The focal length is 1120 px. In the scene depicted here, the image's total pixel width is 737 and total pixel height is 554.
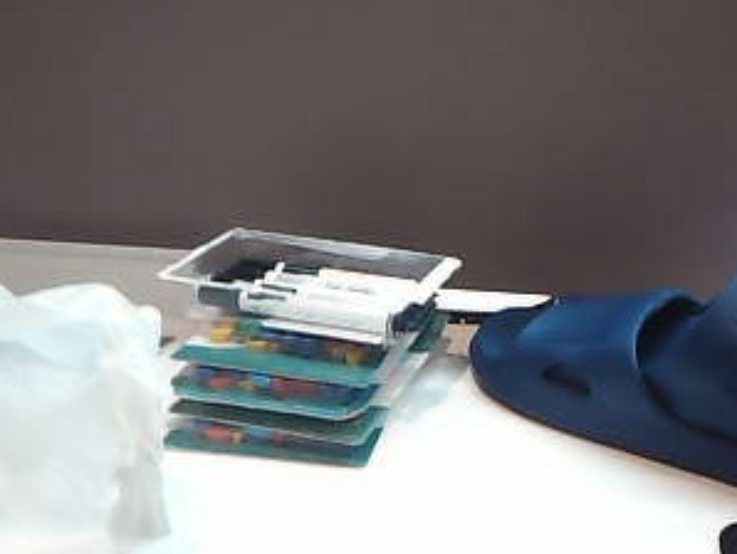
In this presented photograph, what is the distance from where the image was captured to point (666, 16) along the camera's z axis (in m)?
0.745

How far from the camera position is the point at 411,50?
2.593 ft

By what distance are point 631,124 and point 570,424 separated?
22.3 centimetres

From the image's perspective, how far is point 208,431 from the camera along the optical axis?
2.322 feet

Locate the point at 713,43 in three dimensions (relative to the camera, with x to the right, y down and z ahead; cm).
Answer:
(23.6, -16.0, 74.6)

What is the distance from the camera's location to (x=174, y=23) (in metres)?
0.818

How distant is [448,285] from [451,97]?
0.148 m

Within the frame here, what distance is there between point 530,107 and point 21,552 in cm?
43.2

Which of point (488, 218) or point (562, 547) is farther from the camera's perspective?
point (488, 218)

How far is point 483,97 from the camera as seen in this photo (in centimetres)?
79.2

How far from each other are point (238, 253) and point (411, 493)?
0.229 m

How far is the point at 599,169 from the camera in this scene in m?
0.795

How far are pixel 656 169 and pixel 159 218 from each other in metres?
0.380

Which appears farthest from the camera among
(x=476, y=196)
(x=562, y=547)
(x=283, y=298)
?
(x=476, y=196)

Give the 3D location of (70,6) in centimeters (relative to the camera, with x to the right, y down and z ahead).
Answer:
(-21.6, -19.7, 82.9)

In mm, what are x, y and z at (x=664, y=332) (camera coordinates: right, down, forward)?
(183, 35, 690)

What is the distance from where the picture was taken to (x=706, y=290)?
815mm

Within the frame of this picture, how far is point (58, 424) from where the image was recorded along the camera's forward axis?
679mm

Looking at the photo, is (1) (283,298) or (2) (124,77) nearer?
(1) (283,298)

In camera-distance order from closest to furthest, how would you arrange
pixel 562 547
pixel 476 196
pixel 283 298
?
pixel 562 547, pixel 283 298, pixel 476 196

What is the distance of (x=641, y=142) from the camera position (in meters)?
0.782

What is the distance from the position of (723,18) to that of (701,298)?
0.206 meters

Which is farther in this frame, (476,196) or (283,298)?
(476,196)
